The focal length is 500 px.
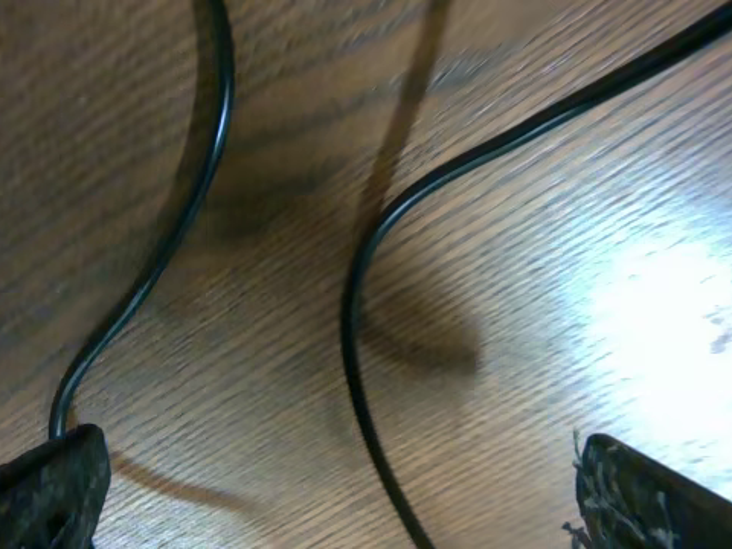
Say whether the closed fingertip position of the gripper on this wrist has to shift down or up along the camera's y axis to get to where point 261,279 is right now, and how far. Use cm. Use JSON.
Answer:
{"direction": "up", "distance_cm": 3.3}

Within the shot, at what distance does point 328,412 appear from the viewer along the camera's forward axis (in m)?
0.119

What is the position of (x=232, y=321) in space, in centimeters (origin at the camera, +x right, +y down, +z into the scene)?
(-3.0, 1.0, 11.1)

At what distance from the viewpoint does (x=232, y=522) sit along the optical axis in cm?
12.8

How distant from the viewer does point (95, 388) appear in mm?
114

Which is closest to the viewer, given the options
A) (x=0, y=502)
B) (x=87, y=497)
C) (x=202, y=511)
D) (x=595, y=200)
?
(x=0, y=502)

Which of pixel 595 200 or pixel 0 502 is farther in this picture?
pixel 595 200

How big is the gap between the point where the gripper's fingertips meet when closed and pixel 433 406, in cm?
3.3

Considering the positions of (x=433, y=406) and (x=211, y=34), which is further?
(x=433, y=406)

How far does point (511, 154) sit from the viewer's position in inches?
4.04

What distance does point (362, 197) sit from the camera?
0.104 m

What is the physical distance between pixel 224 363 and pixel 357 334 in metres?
0.032

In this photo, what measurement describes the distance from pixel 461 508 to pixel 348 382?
0.048 m

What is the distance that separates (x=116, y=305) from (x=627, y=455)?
0.104m

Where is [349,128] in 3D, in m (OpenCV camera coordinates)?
(-0.003, -0.029, 0.099)

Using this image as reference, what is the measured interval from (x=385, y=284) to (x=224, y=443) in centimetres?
5.6

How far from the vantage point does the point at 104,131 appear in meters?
0.097

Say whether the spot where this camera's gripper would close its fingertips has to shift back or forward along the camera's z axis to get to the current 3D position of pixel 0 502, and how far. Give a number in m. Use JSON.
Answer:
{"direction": "back", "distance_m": 0.030}

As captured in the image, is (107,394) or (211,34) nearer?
(211,34)

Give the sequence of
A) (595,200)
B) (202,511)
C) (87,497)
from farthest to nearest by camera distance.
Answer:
(202,511) > (595,200) > (87,497)

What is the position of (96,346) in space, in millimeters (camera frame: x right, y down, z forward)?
(-62, 17, 111)

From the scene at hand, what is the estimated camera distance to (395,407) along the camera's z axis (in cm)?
12.0

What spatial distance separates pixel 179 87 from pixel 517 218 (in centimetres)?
7.4

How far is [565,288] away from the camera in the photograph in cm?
11.3

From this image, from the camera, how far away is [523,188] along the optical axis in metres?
0.105

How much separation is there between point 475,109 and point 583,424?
0.081 m

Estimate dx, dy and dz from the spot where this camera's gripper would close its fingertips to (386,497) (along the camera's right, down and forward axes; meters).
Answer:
(0.009, 0.023, 0.033)
